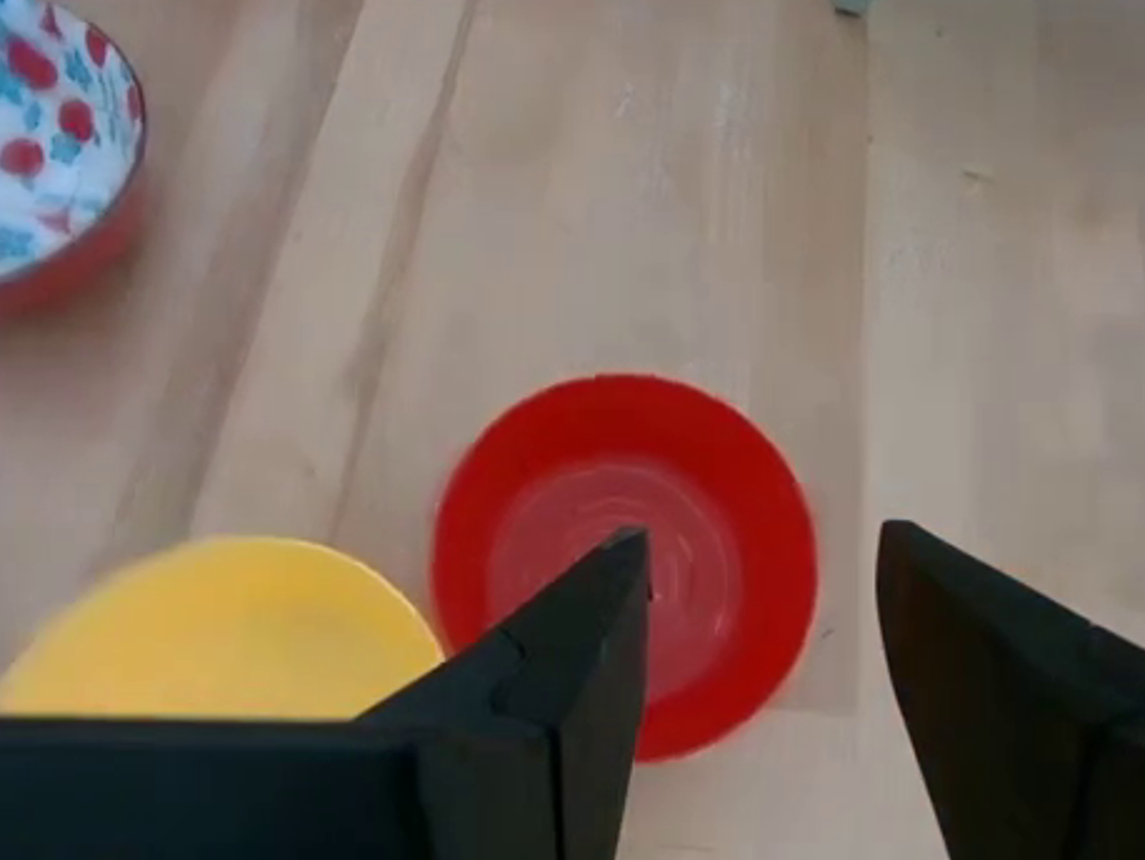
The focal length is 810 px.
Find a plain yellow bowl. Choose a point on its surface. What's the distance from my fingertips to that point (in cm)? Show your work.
Where the fingertips would meet: at (756, 555), depth ≈ 10.9 cm
Plain yellow bowl: at (251, 626), depth ≈ 24.9 cm
Forward = object depth - fingertip depth = 24.9 - 10.9 = 14.0 cm
Right of the fingertips ≈ -14.3 cm
Down from the fingertips ≈ 4.6 cm
Total distance = √(forward² + right² + down²) = √(14.0² + (-14.3)² + 4.6²) = 20.5 cm
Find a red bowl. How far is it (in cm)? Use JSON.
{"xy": [621, 451], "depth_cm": 28.9}
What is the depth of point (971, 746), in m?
0.078
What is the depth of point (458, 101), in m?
0.343
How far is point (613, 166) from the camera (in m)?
0.345
